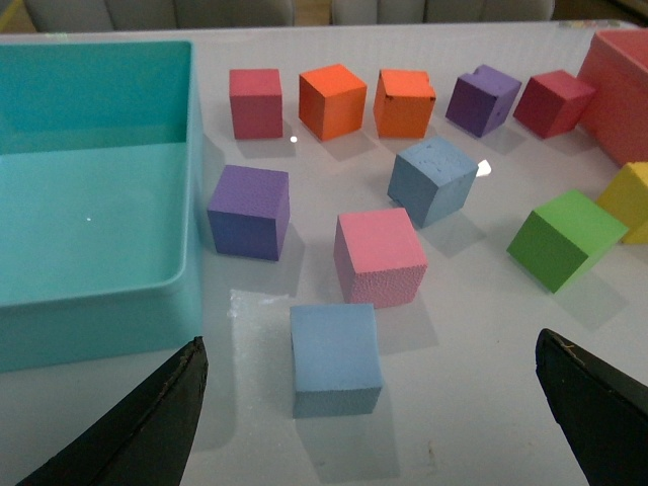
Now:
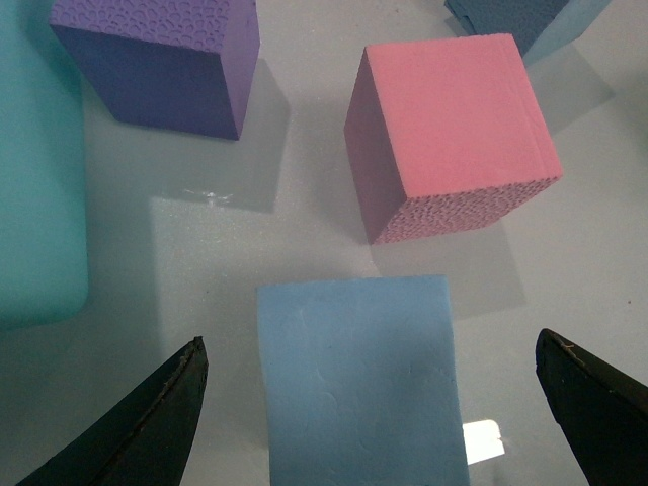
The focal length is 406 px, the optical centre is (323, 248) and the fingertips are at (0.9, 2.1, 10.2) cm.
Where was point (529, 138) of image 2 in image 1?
[411, 249]
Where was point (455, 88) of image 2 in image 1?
[378, 230]
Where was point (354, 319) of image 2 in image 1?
[332, 319]
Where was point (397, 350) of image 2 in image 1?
[350, 331]
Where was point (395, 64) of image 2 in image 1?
[351, 221]
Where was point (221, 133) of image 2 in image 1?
[270, 257]
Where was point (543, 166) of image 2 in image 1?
[418, 259]
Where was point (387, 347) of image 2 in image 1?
[346, 330]
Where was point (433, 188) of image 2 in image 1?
[367, 269]
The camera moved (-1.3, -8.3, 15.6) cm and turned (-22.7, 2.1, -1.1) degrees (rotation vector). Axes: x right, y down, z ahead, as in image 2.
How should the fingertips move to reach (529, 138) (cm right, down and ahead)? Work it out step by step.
Same point in image 1: (411, 249)
Lens distortion: small
Without the rotation = (411, 249) rotated by (22.7, -2.1, 1.1) degrees = (403, 82)
Disparity in x = 403 − 529 = -126 px
Pixels from centre = 403 − 323 = 80 px
Depth = (focal length × move right − pixels from centre × move ahead) / disparity = (406 × (-1.3) − 80 × 15.6) / (-126) = (-527.8 − 1248) / (-126) = -1775.8 / (-126) = 14.1 cm
Right of the camera = (x − centre x) × depth / focal length = (529 − 323) × 14.1 / 406 = 7.2 cm
Down from the camera = (y − centre y) × depth / focal length = (138 − 248) × 14.1 / 406 = -3.8 cm
From the fingertips = (right, down, depth) − fingertips = (7.2, -3.8, 14.1) − (0.9, 2.1, 10.2) = (6.3, -5.9, 3.9) cm
Between the fingers? no
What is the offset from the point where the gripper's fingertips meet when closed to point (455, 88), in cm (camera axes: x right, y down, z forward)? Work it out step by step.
Same point in image 1: (378, 230)
Lens distortion: small
Without the rotation = (378, 230) rotated by (22.7, -2.1, 1.1) degrees = (370, 58)
Disparity in x = 370 − 455 = -85 px
Pixels from centre = 370 − 323 = 47 px
Depth = (focal length × move right − pixels from centre × move ahead) / disparity = (406 × (-1.3) − 47 × 15.6) / (-85) = (-527.8 − 733.2) / (-85) = -1261 / (-85) = 14.8 cm
Right of the camera = (x − centre x) × depth / focal length = (455 − 323) × 14.8 / 406 = 4.8 cm
Down from the camera = (y − centre y) × depth / focal length = (88 − 248) × 14.8 / 406 = -5.8 cm
From the fingertips = (right, down, depth) − fingertips = (4.8, -5.8, 14.8) − (0.9, 2.1, 10.2) = (3.9, -7.9, 4.6) cm
Between the fingers? no
